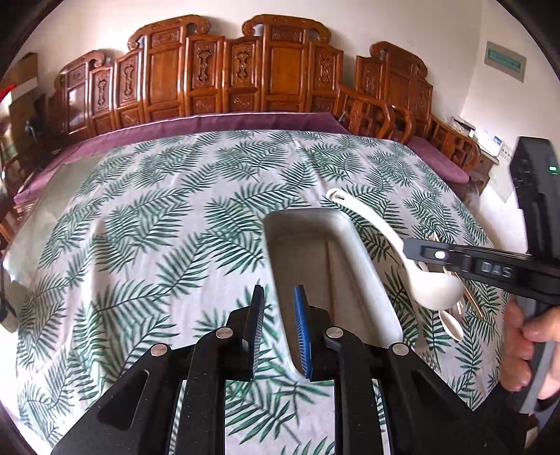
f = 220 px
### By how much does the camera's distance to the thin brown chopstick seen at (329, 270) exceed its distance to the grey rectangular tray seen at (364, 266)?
Depth difference is 4.0 centimetres.

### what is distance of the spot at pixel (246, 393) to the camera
It's 18.1 centimetres away.

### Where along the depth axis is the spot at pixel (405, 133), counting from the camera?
Close to 75.1 centimetres.

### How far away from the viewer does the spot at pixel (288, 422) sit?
Close to 16.2 centimetres.

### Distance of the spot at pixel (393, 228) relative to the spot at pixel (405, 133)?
About 67.8 centimetres.

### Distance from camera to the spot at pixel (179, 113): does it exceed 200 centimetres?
no

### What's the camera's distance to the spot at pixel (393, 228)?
It's about 36.8 centimetres away.

